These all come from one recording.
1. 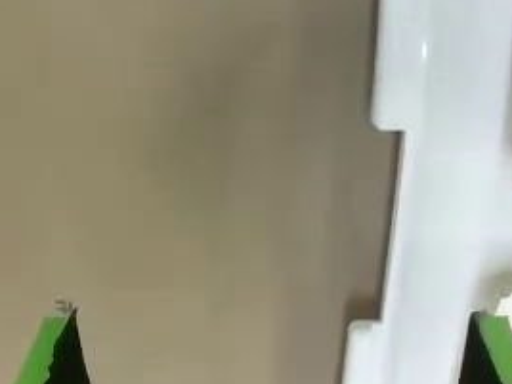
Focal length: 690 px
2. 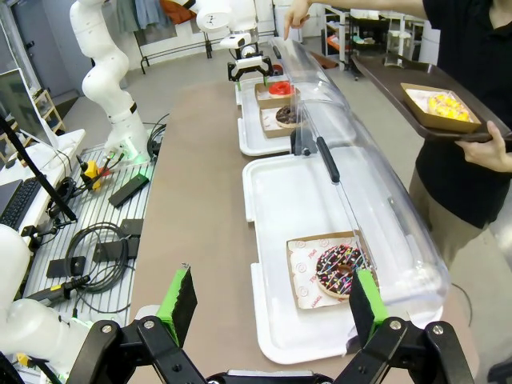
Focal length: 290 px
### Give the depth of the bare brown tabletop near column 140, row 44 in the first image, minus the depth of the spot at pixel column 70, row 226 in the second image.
-54 cm

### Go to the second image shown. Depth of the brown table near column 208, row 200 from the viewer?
Approximately 65 cm

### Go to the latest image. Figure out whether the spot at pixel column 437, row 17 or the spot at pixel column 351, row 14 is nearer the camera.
The spot at pixel column 437, row 17

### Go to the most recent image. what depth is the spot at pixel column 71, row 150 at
Approximately 109 cm

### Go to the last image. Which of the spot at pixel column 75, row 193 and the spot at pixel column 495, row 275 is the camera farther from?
The spot at pixel column 495, row 275

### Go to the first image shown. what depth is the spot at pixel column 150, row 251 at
Approximately 34 cm

